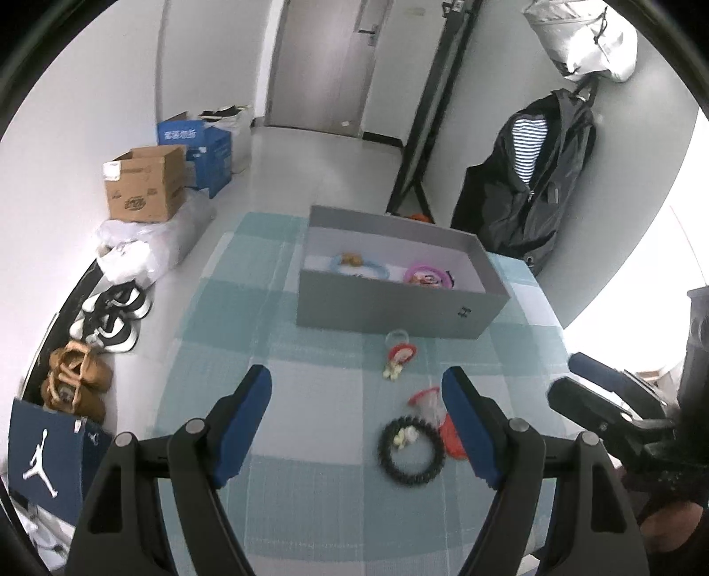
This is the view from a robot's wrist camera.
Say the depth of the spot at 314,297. roughly 0.199 m
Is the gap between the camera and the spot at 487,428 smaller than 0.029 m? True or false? false
